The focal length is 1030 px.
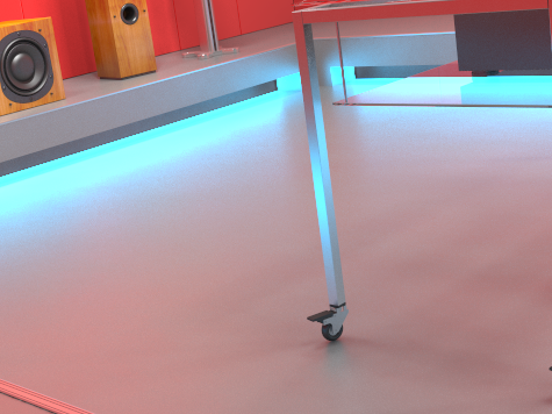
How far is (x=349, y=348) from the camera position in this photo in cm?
210

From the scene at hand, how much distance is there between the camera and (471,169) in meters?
3.35

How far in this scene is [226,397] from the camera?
1.95m

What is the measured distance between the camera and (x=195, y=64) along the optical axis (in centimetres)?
500

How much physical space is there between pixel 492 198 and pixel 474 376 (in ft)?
3.83

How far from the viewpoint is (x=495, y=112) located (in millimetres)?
4160

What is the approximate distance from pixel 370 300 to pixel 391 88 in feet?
1.62

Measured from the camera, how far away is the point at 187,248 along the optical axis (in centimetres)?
291

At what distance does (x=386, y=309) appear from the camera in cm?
227

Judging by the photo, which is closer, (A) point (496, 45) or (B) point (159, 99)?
(A) point (496, 45)

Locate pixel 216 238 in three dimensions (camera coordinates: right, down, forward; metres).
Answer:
(-0.17, 0.09, 2.96)

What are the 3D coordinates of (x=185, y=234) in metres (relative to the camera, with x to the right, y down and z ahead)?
(-0.27, 0.08, 3.05)

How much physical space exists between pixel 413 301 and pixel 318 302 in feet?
0.70

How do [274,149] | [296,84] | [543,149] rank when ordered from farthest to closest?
[296,84] > [274,149] > [543,149]

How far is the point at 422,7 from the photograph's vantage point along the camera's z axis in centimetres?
179

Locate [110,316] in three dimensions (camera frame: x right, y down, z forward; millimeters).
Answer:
(-394, 262, 2443)

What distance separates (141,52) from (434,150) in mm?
1761

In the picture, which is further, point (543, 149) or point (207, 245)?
point (543, 149)

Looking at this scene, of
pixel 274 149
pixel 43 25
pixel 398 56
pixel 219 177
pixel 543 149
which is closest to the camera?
pixel 543 149

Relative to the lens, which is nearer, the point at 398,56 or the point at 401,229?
the point at 401,229

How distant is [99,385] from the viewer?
2.07m

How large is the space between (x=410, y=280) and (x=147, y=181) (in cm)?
159

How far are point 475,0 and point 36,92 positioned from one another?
294 cm
